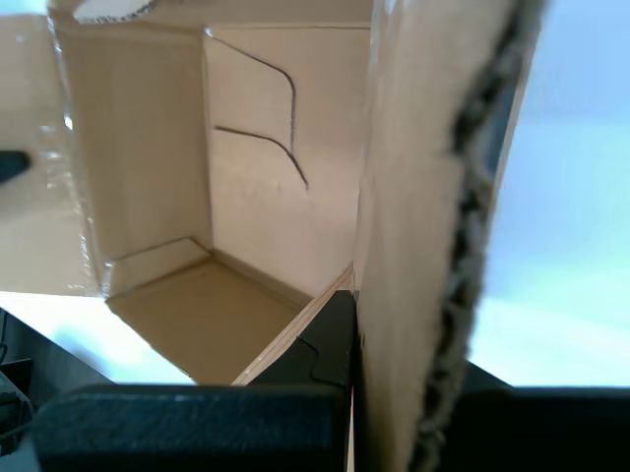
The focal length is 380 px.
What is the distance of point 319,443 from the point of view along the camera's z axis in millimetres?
37

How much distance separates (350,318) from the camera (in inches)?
3.41

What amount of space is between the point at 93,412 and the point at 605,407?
48 mm

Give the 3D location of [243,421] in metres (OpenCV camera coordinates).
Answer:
(-0.007, 0.017, 0.036)

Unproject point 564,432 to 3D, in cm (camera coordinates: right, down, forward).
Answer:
(2.3, 1.8, 3.6)

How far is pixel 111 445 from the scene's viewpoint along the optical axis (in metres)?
0.036

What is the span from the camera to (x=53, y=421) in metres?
0.035

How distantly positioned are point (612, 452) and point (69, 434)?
52mm

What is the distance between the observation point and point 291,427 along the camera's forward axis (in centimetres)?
3.6

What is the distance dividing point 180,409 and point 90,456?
11 millimetres

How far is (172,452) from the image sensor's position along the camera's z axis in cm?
3.7

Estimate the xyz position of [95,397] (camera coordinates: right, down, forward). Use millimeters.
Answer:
(-21, 15, 35)

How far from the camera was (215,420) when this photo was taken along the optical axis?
3.5cm

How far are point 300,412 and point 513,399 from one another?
0.79 inches

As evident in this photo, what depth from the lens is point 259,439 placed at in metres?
0.036

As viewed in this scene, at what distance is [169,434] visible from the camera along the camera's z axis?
0.118 ft
